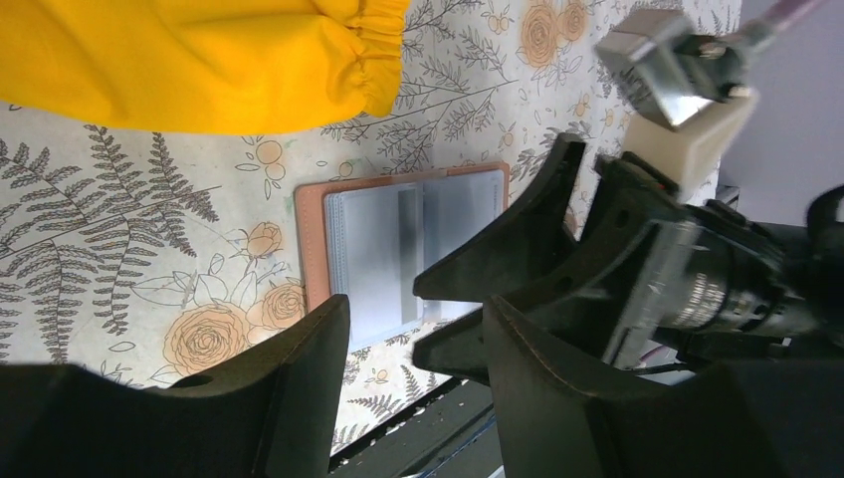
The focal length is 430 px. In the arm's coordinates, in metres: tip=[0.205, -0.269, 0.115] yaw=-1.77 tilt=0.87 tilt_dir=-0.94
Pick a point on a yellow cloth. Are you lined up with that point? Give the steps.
Yellow cloth: at (233, 67)
Where the gripper would land if lowered straight down: (298, 236)
Error right in the image ≈ -0.033 m
Error up in the image ≈ 0.079 m
Image right, in the arm's axes = (cos(yaw), sin(yaw)) = (cos(-1.77), sin(-1.77)) = (-0.198, -0.980)
Image up, in the arm's axes = (-sin(yaw), cos(yaw)) = (0.980, -0.198)
Move = error right × image right + error up × image up = -0.033 × (-0.198, -0.980) + 0.079 × (0.980, -0.198) = (0.084, 0.017) m
Target = tip + move = (0.205, -0.269) + (0.084, 0.017) = (0.289, -0.252) m
Distance to move = √(0.084² + 0.017²) = 0.086 m
Lined up (within 0.02 m)? 0.086 ≥ 0.02, so no
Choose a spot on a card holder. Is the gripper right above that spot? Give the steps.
Card holder: at (396, 226)
Where the gripper would land if lowered straight down: (298, 236)
Error right in the image ≈ 0.058 m
Error up in the image ≈ -0.001 m
Image right, in the arm's axes = (cos(yaw), sin(yaw)) = (cos(-1.77), sin(-1.77)) = (-0.198, -0.980)
Image up, in the arm's axes = (-sin(yaw), cos(yaw)) = (0.980, -0.198)
Move = error right × image right + error up × image up = 0.058 × (-0.198, -0.980) + (-0.001) × (0.980, -0.198) = (-0.012, -0.057) m
Target = tip + move = (0.205, -0.269) + (-0.012, -0.057) = (0.193, -0.326) m
Distance to move = √((-0.012)² + (-0.057)²) = 0.058 m
Lined up (within 0.02 m)? 0.058 ≥ 0.02, so no
